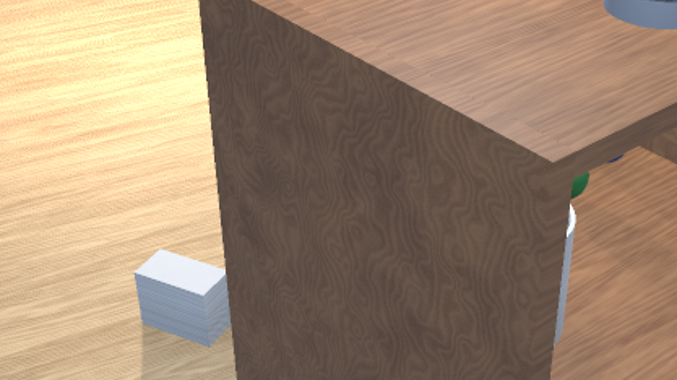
<question>depth from camera for the block at column 184, row 297</question>
<answer>The depth is 43.7 inches.</answer>
<question>Find the distance between point column 344, row 54 and the camera.</question>
<answer>It's 22.1 inches away.</answer>
<question>Would you say point column 25, row 39 or point column 383, row 148 is farther from the camera?</question>
<answer>It would be point column 25, row 39.</answer>
<question>Length of the straight line joining the block at column 184, row 297 and point column 25, row 39?</question>
<answer>Around 31.9 inches, point to point.</answer>
<question>Roughly how far is point column 192, row 333 from point column 344, row 54 in the actual scene?</question>
<answer>~24.8 inches</answer>
<question>ok so point column 606, row 117 and point column 36, row 12, which one is further away from the camera in this shot</question>
<answer>Probably point column 36, row 12.</answer>
